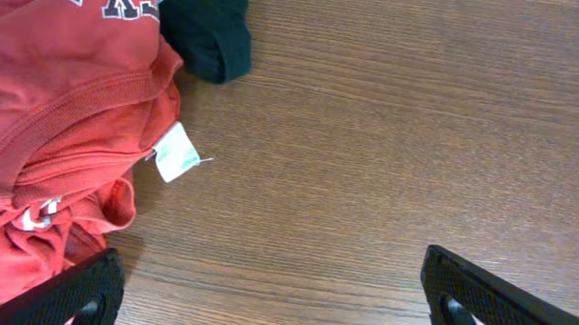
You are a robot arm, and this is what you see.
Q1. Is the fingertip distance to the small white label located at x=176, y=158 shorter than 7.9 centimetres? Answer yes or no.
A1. no

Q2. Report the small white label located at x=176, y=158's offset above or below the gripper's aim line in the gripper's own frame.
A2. 3.8 centimetres down

